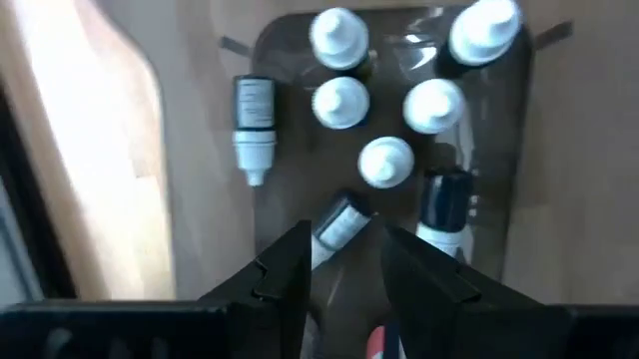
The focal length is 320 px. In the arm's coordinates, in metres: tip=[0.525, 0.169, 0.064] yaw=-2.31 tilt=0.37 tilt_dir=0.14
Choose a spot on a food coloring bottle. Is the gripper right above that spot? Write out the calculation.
Food coloring bottle: at (336, 222)
Going straight down, the gripper lands at: (366, 219)
Offset right in the image ≈ -0.012 m
Offset up in the image ≈ -0.002 m
Image right, in the arm's axes = (cos(yaw), sin(yaw)) = (cos(-2.31), sin(-2.31)) = (-0.674, -0.739)
Image up, in the arm's axes = (-sin(yaw), cos(yaw)) = (0.739, -0.674)
Move = offset right * image right + offset up * image up = -0.012 * (-0.674, -0.739) + (-0.002) * (0.739, -0.674) = (0.007, 0.010) m
Goal = tip + move = (0.525, 0.169) + (0.007, 0.010) = (0.532, 0.179) m
Length of the move = sqrt(0.007^2 + 0.010^2) = 0.012 m
Lined up (within 0.02 m)? 0.012 < 0.02, so yes
